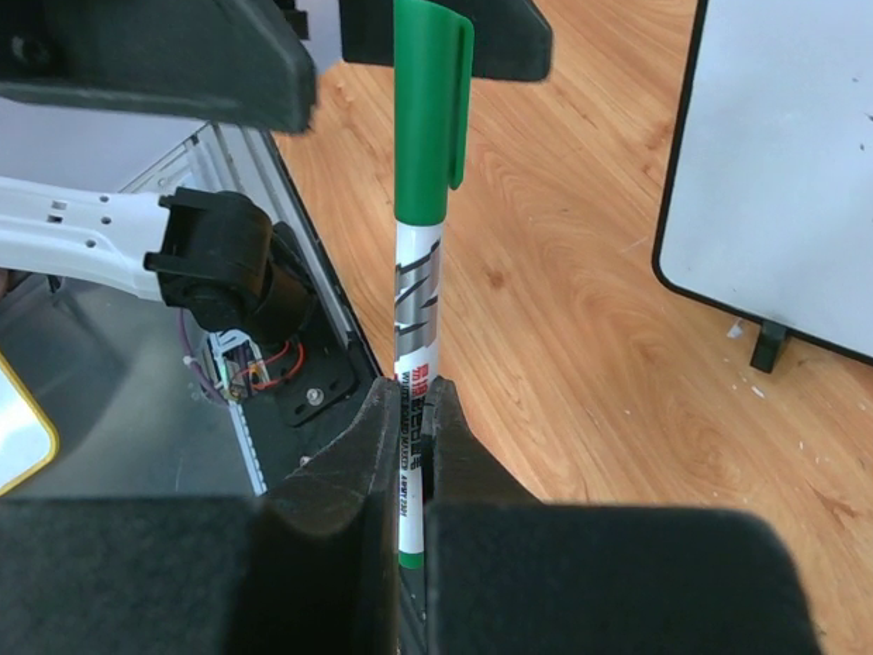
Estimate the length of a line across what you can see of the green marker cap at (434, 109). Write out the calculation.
True span ≈ 1.4 cm
Opposite edges: (396, 109), (468, 109)
Span in pixels = 468 - 396 = 72 px
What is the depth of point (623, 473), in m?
0.381
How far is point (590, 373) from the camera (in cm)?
41.4
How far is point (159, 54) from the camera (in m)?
0.113
